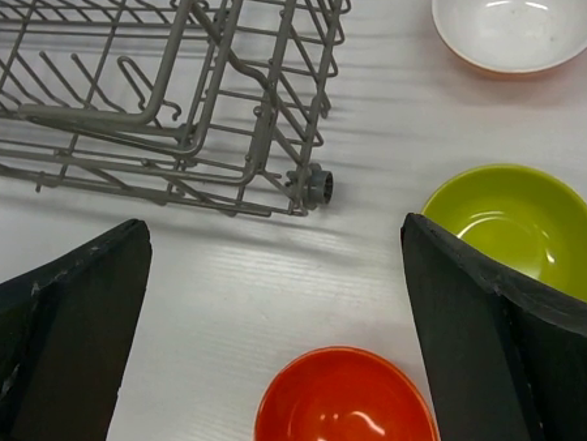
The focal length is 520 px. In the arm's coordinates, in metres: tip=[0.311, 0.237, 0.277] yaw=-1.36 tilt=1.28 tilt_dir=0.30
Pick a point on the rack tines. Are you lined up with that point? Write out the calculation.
Rack tines: at (135, 17)
Spot straight below the gripper: (387, 319)
Error right in the image ~ -0.208 m
Error up in the image ~ 0.277 m
Image right, in the arm's axes = (cos(yaw), sin(yaw)) = (cos(-1.36), sin(-1.36)) = (0.209, -0.978)
Image up, in the arm's axes = (-sin(yaw), cos(yaw)) = (0.978, 0.209)
Move = error right * image right + error up * image up = -0.208 * (0.209, -0.978) + 0.277 * (0.978, 0.209) = (0.227, 0.261) m
Target = tip + move = (0.311, 0.237) + (0.227, 0.261) = (0.538, 0.498) m
Length of the move = sqrt(0.227**2 + 0.261**2) = 0.346 m
Lined up (within 0.02 m)? 0.346 >= 0.02, so no
